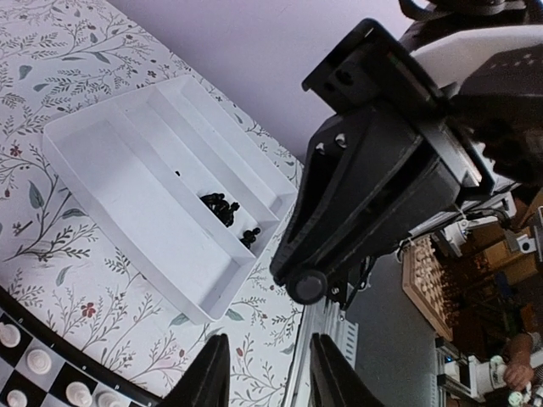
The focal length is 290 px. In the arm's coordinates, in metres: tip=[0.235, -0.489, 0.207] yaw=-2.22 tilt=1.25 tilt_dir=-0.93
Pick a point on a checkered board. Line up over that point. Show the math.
Checkered board: at (30, 328)
Where the gripper would land: (128, 366)
Offset right in the image ≈ -0.092 m
Offset up in the image ≈ 0.004 m
Image right, in the arm's axes = (cos(yaw), sin(yaw)) = (cos(-2.22), sin(-2.22)) = (-0.605, -0.797)
Image up, in the arm's axes = (-sin(yaw), cos(yaw)) = (0.797, -0.605)
Move = offset right × image right + offset up × image up = -0.092 × (-0.605, -0.797) + 0.004 × (0.797, -0.605) = (0.059, 0.071) m
Goal = tip + move = (0.235, -0.489) + (0.059, 0.071) = (0.294, -0.418) m
Distance to move = √(0.059² + 0.071²) = 0.092 m
Lined up before moving (within 0.02 m)? 0.092 ≥ 0.02, so no
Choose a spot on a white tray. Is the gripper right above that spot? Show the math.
White tray: at (117, 152)
Where the gripper would land: (128, 366)
Offset right in the image ≈ -0.079 m
Offset up in the image ≈ 0.223 m
Image right, in the arm's axes = (cos(yaw), sin(yaw)) = (cos(-2.22), sin(-2.22)) = (-0.605, -0.797)
Image up, in the arm's axes = (-sin(yaw), cos(yaw)) = (0.797, -0.605)
Move = offset right × image right + offset up × image up = -0.079 × (-0.605, -0.797) + 0.223 × (0.797, -0.605) = (0.226, -0.072) m
Goal = tip + move = (0.235, -0.489) + (0.226, -0.072) = (0.461, -0.561) m
Distance to move = √(0.226² + (-0.072)²) = 0.237 m
Lined up (within 0.02 m)? 0.237 ≥ 0.02, so no
